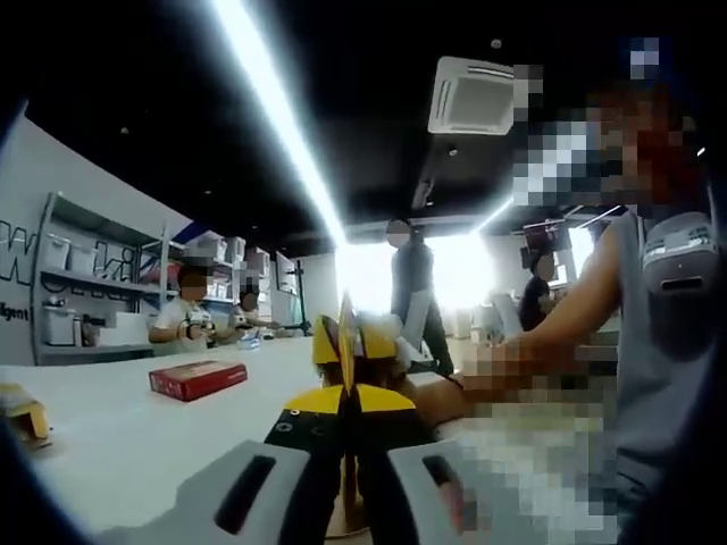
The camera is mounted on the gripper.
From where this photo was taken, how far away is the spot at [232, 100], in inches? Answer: 58.7
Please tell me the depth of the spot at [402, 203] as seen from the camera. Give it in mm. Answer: 4086
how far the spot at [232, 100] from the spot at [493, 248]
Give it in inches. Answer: 206.8
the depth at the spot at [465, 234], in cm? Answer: 484.9
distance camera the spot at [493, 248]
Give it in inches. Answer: 183.1
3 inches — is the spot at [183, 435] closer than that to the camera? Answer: no
